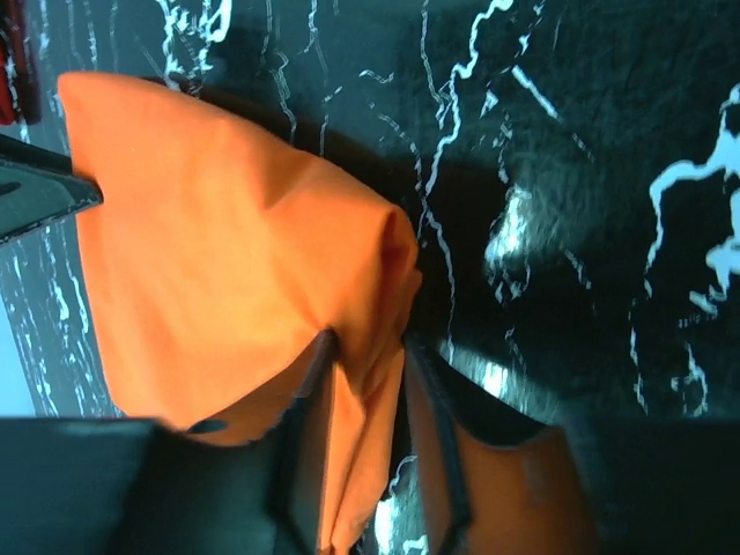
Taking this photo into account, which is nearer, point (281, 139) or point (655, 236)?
point (655, 236)

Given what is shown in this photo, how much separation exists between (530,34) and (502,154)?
0.030 meters

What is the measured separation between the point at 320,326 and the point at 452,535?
0.087 meters

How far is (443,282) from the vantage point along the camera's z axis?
0.489 ft

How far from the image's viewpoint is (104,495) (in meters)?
0.031

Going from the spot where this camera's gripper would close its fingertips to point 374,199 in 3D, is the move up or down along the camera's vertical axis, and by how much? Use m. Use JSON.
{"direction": "up", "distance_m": 0.044}

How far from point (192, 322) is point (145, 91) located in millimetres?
101

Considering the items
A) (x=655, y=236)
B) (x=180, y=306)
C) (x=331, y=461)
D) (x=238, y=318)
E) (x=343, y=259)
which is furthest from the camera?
(x=180, y=306)

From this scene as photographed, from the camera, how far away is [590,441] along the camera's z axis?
3.3 cm

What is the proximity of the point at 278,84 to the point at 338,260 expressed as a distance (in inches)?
3.24

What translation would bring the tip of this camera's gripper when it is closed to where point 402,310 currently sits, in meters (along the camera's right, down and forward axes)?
(0.011, -0.010, 0.002)

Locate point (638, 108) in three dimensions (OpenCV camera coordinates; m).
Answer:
(0.061, -0.040, 0.103)

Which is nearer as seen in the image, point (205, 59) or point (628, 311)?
point (628, 311)

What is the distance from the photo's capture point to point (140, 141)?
0.641 ft

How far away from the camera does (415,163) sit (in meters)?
0.144

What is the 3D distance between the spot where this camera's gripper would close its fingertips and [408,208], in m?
0.046

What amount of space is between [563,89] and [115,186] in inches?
8.10

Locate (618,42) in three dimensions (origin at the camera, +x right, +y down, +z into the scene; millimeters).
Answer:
(56, -55, 102)

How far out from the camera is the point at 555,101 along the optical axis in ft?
0.373

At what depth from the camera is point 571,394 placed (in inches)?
5.16

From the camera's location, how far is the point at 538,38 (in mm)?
112

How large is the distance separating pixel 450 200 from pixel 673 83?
62 millimetres

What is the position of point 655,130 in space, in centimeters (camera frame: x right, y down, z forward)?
(6.4, -3.5, 10.2)

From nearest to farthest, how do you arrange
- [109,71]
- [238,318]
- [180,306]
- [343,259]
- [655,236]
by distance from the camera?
[655,236], [343,259], [238,318], [180,306], [109,71]

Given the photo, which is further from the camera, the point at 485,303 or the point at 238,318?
the point at 238,318

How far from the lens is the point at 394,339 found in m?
0.153

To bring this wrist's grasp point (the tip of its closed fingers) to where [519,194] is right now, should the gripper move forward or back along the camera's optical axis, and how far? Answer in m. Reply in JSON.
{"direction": "back", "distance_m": 0.023}
